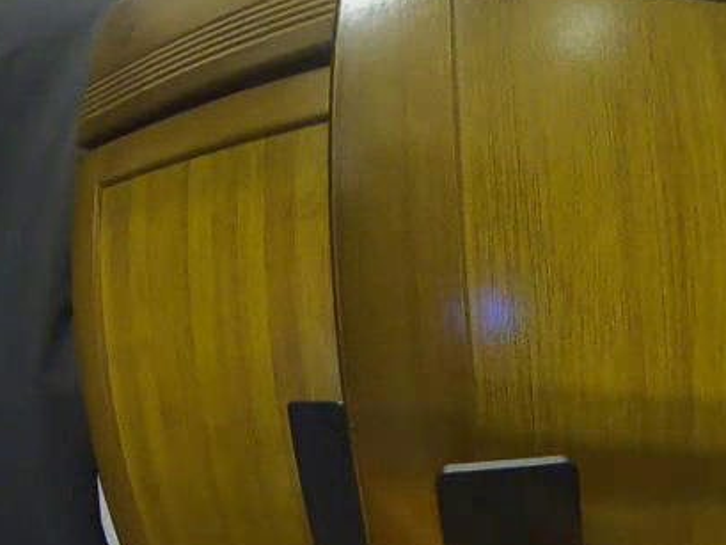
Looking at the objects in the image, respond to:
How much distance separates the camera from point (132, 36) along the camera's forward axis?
37.2 centimetres

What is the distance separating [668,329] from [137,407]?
0.315m

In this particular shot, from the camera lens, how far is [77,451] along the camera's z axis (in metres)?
0.831

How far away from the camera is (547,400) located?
157mm

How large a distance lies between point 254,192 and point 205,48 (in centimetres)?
12.4

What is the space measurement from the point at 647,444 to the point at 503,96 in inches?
5.05

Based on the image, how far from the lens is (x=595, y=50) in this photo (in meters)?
0.150

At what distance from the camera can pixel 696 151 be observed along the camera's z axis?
143 mm

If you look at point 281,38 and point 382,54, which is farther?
point 281,38

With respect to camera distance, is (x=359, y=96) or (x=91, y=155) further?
(x=91, y=155)

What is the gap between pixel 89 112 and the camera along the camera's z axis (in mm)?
379

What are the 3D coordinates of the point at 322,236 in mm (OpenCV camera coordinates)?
(-20, -20, 279)

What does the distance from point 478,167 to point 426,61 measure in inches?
1.60

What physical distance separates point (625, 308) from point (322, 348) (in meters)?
0.160

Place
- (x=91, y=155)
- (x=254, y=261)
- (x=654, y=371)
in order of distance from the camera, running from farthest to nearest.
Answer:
(x=91, y=155) → (x=254, y=261) → (x=654, y=371)

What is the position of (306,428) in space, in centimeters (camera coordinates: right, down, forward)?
(-2.7, 7.6, 24.3)

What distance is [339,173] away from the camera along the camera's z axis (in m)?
0.161

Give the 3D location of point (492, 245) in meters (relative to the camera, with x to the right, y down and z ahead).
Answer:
(0.036, -0.009, 0.158)

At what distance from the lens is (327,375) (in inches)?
10.80

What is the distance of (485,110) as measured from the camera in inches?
6.20

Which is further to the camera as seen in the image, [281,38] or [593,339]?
[281,38]

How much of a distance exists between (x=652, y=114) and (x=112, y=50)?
39.5cm

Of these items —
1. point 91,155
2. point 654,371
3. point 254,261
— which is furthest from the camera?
point 91,155
